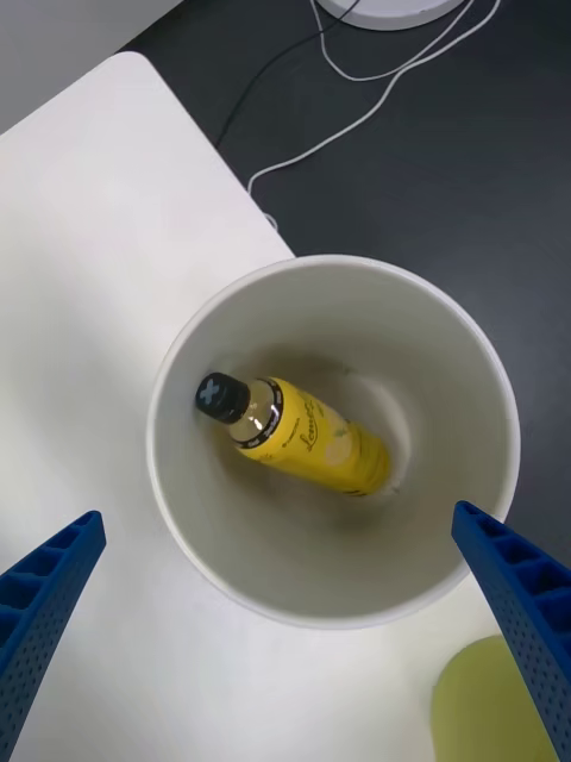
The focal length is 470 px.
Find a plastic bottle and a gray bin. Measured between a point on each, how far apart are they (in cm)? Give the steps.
Plastic bottle: pixel (296, 433), depth ≈ 33.3 cm
Gray bin: pixel (168, 476), depth ≈ 28.4 cm
Offset in the image plane ≈ 8.2 cm
Depth offset = 33.3 - 28.4 = 4.9 cm
Distance = √(offset in the image plane² + depth offset²) = √(8.2² + 4.9²) = 9.6 cm
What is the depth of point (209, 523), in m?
0.30
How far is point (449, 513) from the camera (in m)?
0.30
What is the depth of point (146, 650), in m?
0.48
